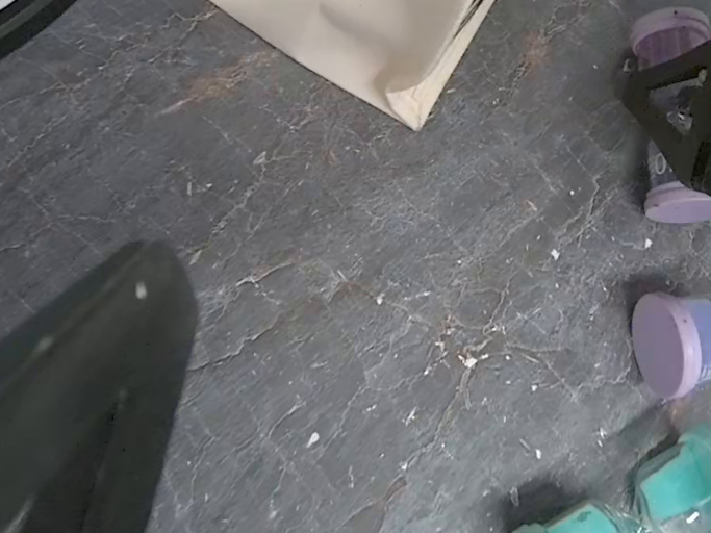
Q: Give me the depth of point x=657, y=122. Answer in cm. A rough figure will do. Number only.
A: 28
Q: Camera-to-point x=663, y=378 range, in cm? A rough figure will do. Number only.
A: 33
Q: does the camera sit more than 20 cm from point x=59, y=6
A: Yes
